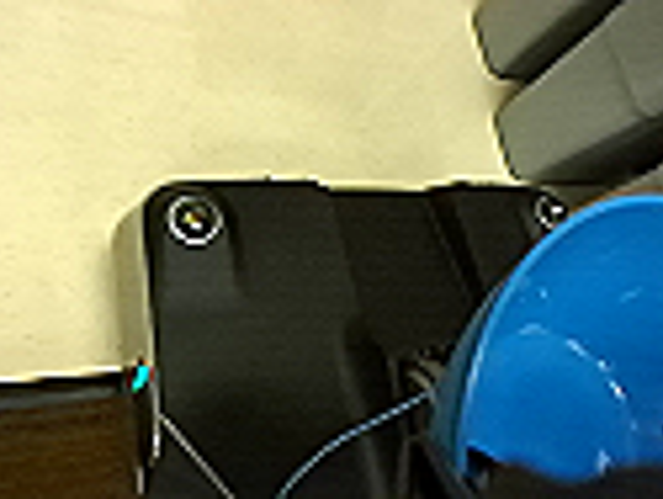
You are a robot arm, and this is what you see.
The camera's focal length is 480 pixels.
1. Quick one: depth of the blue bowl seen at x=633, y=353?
186 millimeters.
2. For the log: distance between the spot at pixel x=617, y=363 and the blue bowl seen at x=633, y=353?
7 millimeters.
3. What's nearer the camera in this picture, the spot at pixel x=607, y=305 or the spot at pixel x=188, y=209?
The spot at pixel x=607, y=305.
